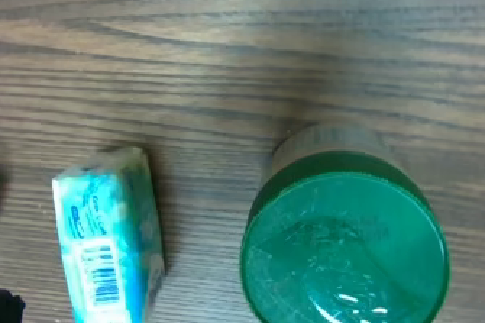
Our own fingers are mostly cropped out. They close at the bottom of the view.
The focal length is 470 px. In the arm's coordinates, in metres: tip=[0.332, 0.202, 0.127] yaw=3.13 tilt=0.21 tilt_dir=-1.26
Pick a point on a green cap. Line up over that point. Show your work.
Green cap: at (345, 255)
Where the gripper would land: (279, 225)
Gap right in the image ~ 0.019 m
Gap up in the image ~ -0.007 m
Image right, in the arm's axes = (cos(yaw), sin(yaw)) = (cos(3.13), sin(3.13)) = (-1.000, 0.012)
Image up, in the arm's axes = (-sin(yaw), cos(yaw)) = (-0.012, -1.000)
Move = gap right * image right + gap up * image up = 0.019 * (-1.000, 0.012) + (-0.007) * (-0.012, -1.000) = (-0.019, 0.007) m
New position = tip + move = (0.332, 0.202) + (-0.019, 0.007) = (0.313, 0.209) m
Length of the move = sqrt((-0.019)**2 + 0.007**2) = 0.02025 m
Lined up before moving (within 0.02 m)? 0.02025 >= 0.02, so no
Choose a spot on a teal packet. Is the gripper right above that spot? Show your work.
Teal packet: at (103, 190)
Where the gripper would land: (279, 225)
Gap right in the image ~ -0.071 m
Gap up in the image ~ -0.004 m
Image right, in the arm's axes = (cos(yaw), sin(yaw)) = (cos(3.13), sin(3.13)) = (-1.000, 0.012)
Image up, in the arm's axes = (-sin(yaw), cos(yaw)) = (-0.012, -1.000)
Move = gap right * image right + gap up * image up = -0.071 * (-1.000, 0.012) + (-0.004) * (-0.012, -1.000) = (0.071, 0.003) m
New position = tip + move = (0.332, 0.202) + (0.071, 0.003) = (0.403, 0.205) m
Length of the move = sqrt(0.071**2 + 0.003**2) = 0.071 m
Lined up (within 0.02 m)? 0.071 >= 0.02, so no
